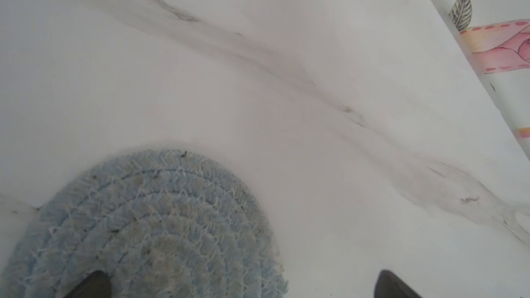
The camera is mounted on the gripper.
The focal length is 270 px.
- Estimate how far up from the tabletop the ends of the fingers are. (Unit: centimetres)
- 2.8cm.
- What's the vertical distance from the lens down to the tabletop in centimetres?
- 12.2cm.
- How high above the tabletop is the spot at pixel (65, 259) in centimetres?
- 0.0cm.
